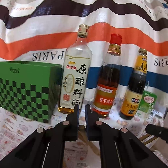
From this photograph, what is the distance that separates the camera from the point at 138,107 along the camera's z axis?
10.57 inches

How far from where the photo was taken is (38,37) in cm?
19.9

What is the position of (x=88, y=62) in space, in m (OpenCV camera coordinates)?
(0.013, -0.051, 0.197)

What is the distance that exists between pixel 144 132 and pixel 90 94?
0.32 metres

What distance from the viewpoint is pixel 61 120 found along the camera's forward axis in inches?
7.67

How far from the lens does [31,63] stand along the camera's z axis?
0.809 feet

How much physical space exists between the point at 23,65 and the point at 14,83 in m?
0.05

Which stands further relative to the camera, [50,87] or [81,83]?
[81,83]

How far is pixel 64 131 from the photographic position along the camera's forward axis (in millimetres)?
68

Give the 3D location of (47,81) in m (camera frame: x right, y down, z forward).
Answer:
(-0.067, -0.004, 0.142)

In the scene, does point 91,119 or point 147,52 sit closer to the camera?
point 91,119

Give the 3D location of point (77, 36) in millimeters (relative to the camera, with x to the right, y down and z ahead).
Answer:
(-16, -127, 195)

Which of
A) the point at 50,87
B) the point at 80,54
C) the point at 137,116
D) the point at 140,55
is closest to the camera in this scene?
the point at 50,87

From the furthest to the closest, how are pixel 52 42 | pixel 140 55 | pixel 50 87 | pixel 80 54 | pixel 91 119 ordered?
pixel 52 42 → pixel 140 55 → pixel 80 54 → pixel 50 87 → pixel 91 119

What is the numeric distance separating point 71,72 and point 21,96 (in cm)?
13.1

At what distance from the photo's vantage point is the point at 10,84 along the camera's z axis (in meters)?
0.13

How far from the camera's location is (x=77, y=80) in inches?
7.93

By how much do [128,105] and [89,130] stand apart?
0.707 ft

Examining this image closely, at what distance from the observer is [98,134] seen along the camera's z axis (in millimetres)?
68

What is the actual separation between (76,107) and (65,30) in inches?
9.83

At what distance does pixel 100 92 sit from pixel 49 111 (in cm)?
14.3

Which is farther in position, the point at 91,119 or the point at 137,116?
the point at 137,116

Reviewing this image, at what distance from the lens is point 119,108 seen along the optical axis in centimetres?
31.3
